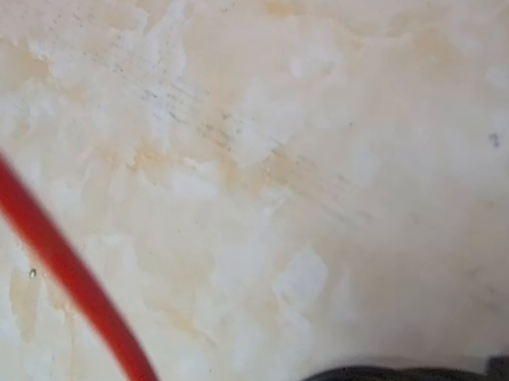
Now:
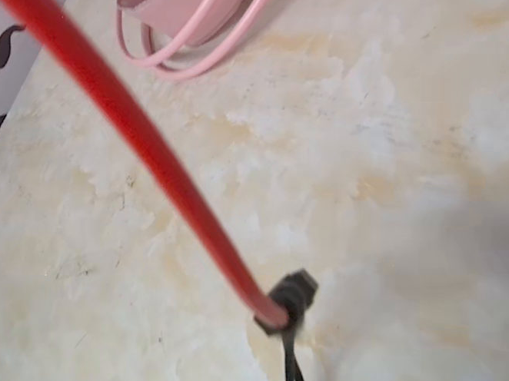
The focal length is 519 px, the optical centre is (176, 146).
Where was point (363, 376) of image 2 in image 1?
[103, 346]
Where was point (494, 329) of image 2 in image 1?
[215, 319]
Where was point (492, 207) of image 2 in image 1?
[239, 203]
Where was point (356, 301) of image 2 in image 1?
[111, 272]
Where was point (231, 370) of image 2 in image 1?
out of view
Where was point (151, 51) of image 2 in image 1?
out of view
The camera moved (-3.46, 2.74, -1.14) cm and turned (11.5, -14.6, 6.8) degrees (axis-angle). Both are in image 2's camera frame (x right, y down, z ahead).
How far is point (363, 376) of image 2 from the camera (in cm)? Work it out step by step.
Same point in image 1: (103, 346)
Lens distortion: small, but non-square pixels can throw off triangulation
Estimated depth ≈ 17.6 cm
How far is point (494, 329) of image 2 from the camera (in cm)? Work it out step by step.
Same point in image 1: (215, 319)
Lens distortion: small, but non-square pixels can throw off triangulation
Estimated depth ≈ 15.3 cm
